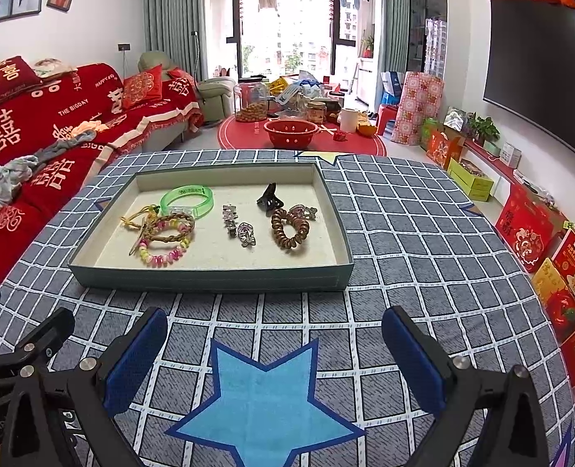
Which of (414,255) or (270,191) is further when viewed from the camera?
(270,191)

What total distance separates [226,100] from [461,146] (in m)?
2.238

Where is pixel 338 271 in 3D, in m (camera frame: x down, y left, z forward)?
(0.032, -0.044, 0.215)

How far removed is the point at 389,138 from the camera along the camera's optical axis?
7.912ft

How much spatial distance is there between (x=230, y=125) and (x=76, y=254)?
1013mm

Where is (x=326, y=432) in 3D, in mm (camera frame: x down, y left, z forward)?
(136, -29, 134)

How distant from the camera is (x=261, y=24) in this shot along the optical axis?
330.0cm

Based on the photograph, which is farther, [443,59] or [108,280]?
[443,59]

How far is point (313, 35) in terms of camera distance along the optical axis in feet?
11.390

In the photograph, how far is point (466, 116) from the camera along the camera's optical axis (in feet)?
6.083

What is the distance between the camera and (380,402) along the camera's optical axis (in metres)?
0.150

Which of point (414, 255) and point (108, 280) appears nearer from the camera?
point (108, 280)

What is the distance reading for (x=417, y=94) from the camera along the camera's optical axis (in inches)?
77.83

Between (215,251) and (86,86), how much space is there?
207.5 cm

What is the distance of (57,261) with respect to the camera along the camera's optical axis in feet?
0.783

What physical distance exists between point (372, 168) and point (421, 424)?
42.1 centimetres

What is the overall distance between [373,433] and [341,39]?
5063mm

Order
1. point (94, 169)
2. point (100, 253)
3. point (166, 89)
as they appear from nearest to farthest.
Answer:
point (100, 253) < point (94, 169) < point (166, 89)

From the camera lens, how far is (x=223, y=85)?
2.141 meters

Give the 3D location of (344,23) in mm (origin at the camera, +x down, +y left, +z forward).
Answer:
(-3717, -1076, 3314)

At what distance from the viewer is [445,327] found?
0.648ft

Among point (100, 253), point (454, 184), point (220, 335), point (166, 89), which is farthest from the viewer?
point (166, 89)

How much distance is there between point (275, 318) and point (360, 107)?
407.2 cm
